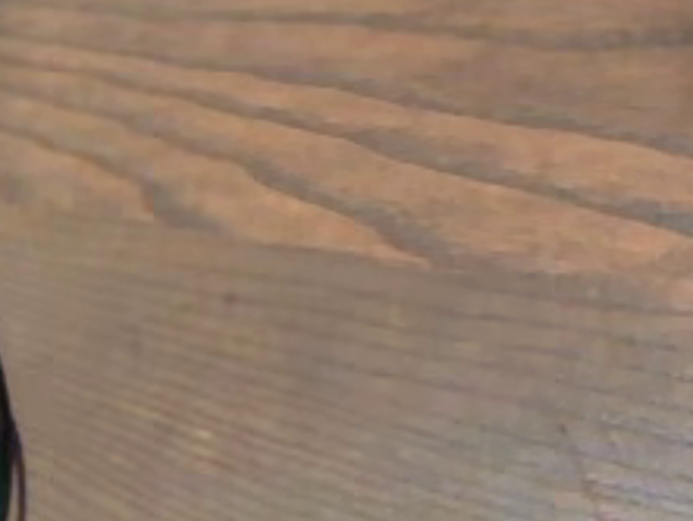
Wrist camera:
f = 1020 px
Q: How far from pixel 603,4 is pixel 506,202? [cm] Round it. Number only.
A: 5
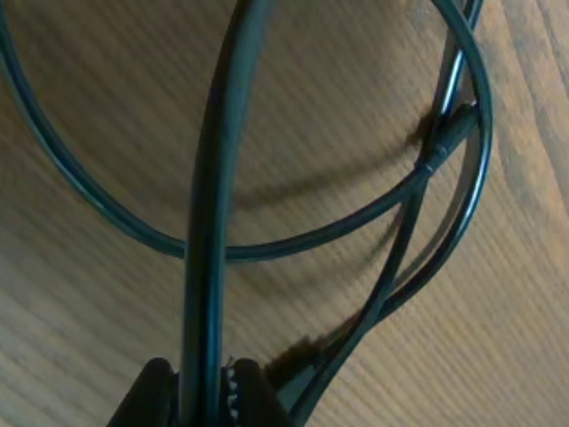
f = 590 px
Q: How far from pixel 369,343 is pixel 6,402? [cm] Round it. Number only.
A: 12
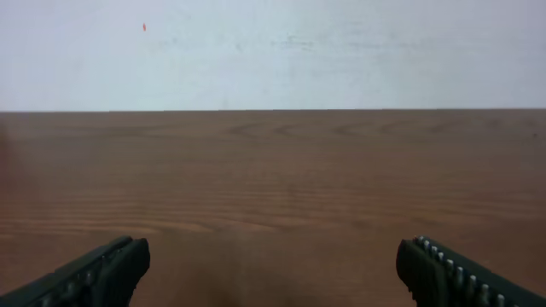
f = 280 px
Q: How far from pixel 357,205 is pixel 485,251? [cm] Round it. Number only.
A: 14
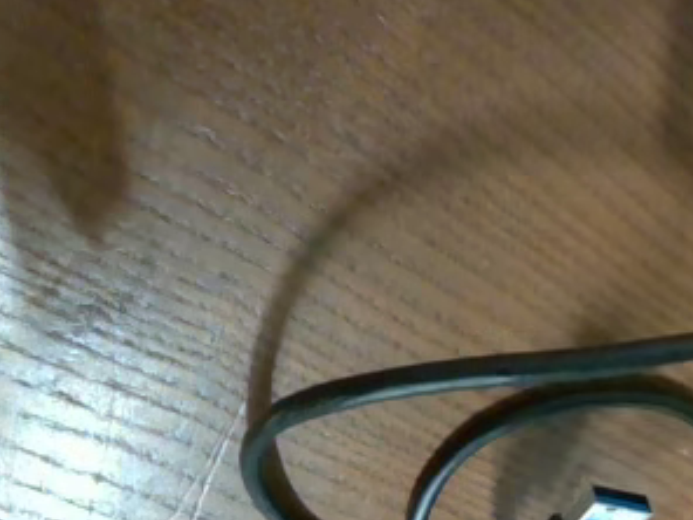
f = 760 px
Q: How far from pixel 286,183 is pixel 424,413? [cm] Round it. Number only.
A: 6
